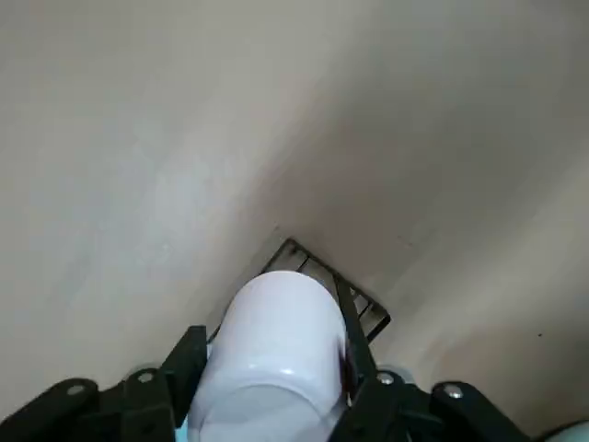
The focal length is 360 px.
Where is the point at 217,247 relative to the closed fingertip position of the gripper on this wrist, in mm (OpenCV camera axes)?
(-70, -30, 200)

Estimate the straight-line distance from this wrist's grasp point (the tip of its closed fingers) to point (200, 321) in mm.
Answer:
240

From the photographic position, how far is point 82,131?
33.3 cm

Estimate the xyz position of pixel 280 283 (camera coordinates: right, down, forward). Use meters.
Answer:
(-0.008, 0.029, 0.183)

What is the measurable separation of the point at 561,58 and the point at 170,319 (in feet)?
1.47

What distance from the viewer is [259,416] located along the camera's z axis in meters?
0.12

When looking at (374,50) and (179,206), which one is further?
(179,206)

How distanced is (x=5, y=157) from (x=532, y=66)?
49.8 cm

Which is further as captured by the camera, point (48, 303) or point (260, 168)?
point (48, 303)

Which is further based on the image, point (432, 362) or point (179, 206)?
point (432, 362)

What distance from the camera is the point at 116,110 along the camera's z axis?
32.9 centimetres

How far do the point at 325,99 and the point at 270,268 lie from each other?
0.17 m

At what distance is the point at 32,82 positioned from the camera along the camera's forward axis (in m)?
0.32

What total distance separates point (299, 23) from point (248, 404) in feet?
1.01

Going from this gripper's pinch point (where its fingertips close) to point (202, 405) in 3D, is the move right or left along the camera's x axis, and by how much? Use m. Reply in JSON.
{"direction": "left", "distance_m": 0.025}

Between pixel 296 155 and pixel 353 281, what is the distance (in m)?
0.14

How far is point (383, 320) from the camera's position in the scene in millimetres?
369

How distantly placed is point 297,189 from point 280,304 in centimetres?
19.4

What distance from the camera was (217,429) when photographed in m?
0.12

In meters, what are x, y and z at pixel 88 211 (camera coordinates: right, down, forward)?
(-0.204, -0.015, 0.349)

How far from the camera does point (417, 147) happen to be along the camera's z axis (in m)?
0.34

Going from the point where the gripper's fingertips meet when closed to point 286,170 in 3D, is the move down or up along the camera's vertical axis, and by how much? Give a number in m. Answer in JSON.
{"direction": "up", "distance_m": 0.103}

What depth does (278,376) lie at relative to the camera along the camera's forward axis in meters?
0.12

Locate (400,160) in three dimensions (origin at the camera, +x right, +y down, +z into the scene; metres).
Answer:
(0.099, -0.062, 0.337)

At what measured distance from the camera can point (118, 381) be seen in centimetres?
38.7
